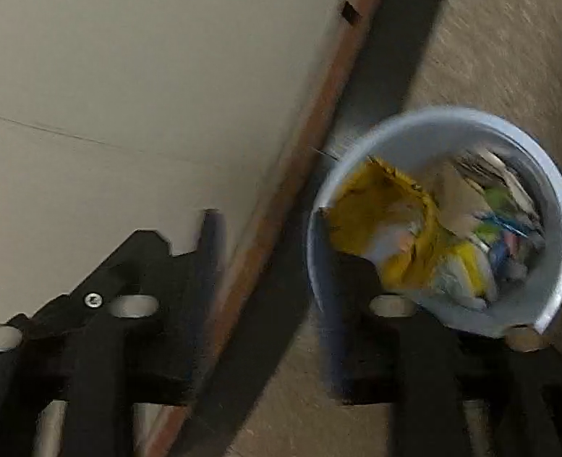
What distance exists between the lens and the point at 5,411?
0.059 m

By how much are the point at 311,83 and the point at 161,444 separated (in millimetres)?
835

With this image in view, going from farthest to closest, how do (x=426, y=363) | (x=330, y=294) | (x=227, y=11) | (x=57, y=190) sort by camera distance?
(x=227, y=11)
(x=57, y=190)
(x=330, y=294)
(x=426, y=363)

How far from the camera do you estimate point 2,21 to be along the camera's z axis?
27.7 centimetres

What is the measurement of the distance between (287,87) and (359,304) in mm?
578

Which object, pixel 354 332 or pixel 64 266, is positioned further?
pixel 64 266

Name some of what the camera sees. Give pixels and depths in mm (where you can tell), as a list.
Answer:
- black plinth strip (414, 11): 619 mm
- crumpled yellow packet (381, 214)

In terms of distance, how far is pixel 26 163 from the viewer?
1.205ft

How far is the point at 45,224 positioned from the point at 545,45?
679 millimetres

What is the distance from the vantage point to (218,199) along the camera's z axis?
630 millimetres

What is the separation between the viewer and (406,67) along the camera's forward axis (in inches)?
24.91

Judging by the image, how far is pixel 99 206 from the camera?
466 millimetres

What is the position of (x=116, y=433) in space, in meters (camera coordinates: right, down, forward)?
(-0.022, 0.031, 0.057)

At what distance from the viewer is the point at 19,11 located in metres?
0.283

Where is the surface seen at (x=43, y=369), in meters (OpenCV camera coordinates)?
(-0.043, 0.029, 0.074)

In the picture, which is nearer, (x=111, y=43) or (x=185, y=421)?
(x=111, y=43)

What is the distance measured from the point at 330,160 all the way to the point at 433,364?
25.72 inches

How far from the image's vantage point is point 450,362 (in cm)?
7.0
